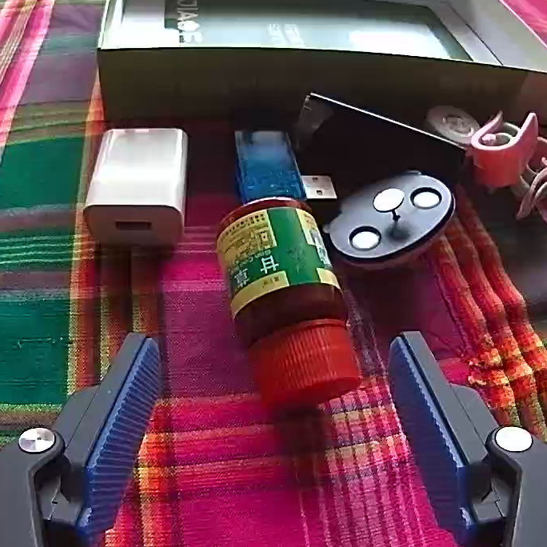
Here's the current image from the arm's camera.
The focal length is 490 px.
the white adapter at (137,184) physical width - 3.3 cm
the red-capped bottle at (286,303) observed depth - 12.5 cm
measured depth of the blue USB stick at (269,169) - 17.7 cm
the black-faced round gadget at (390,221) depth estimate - 16.4 cm
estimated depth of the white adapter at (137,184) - 15.7 cm
